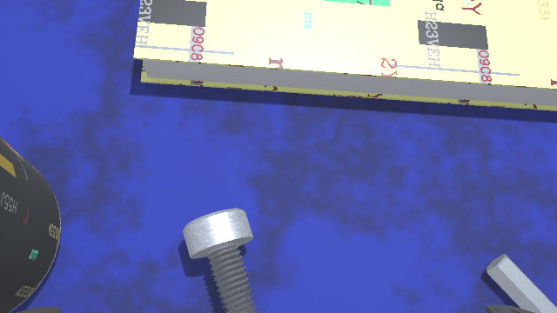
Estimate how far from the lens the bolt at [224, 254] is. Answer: About 5.8 inches
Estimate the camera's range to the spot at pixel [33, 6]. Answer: About 7.1 inches
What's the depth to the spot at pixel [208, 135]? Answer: About 6.8 inches
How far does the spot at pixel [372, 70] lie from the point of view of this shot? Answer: About 6.6 inches
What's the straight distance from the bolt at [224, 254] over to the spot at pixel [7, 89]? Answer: About 3.6 inches
